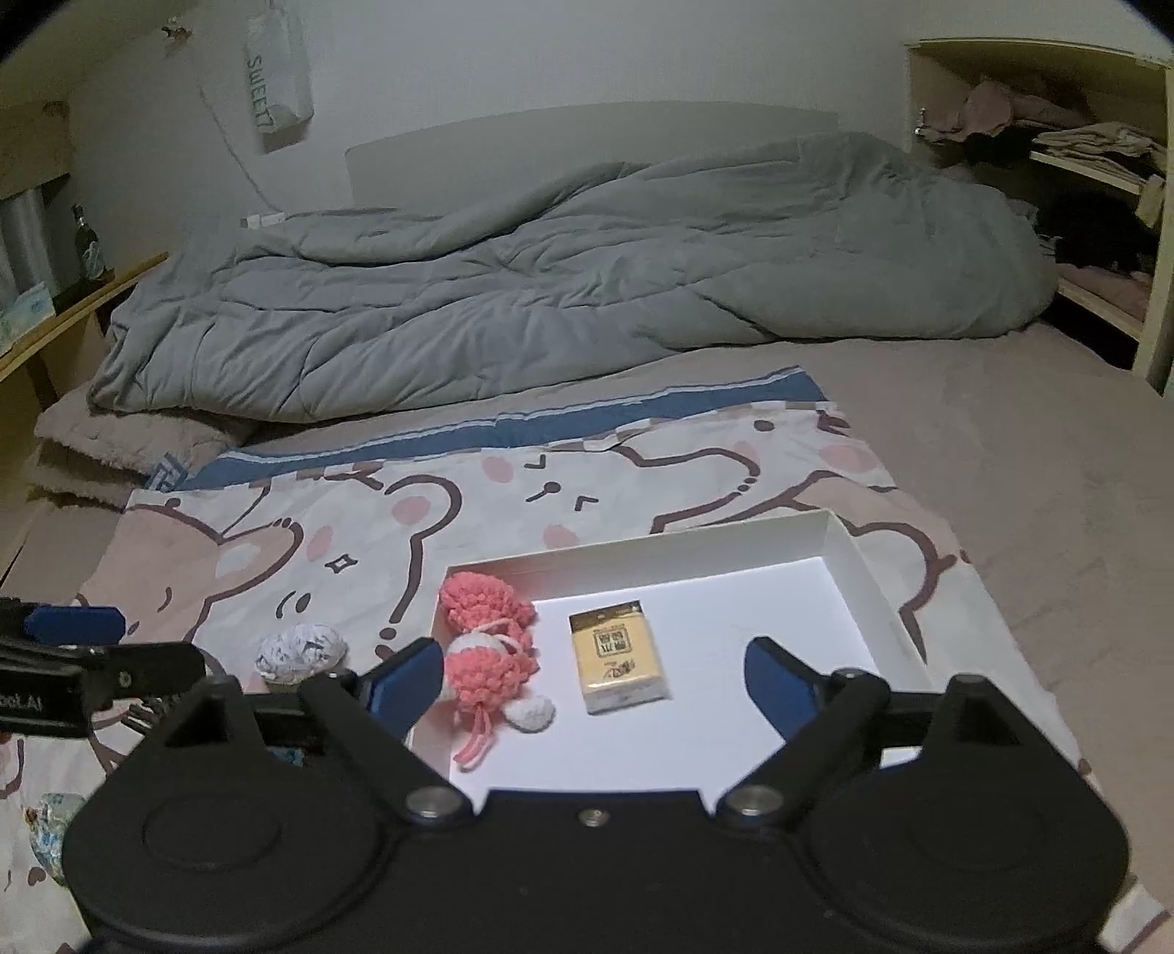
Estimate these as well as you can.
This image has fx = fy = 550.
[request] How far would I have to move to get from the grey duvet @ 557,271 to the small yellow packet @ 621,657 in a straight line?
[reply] Between the grey duvet @ 557,271 and the small yellow packet @ 621,657, the distance is 70.2 cm.
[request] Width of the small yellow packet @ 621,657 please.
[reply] The small yellow packet @ 621,657 is approximately 5.5 cm in width.
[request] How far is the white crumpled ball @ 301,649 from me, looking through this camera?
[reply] The depth at the white crumpled ball @ 301,649 is 37.5 cm.
